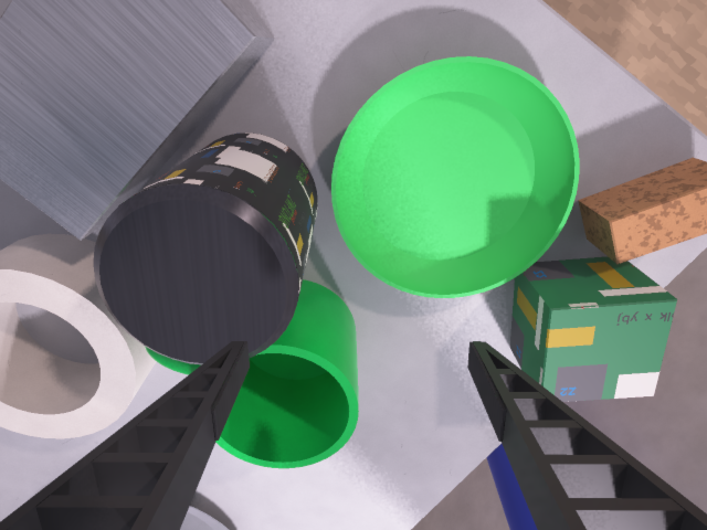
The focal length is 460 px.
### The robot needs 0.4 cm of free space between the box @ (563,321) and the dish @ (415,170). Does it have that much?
yes

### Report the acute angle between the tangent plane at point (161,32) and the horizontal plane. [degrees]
0°

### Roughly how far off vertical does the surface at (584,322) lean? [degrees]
90°

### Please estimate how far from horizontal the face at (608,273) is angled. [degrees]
90°

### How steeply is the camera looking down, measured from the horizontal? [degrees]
65°

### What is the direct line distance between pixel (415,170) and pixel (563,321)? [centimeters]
11.0 cm

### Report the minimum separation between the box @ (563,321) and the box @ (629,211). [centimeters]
1.3 cm

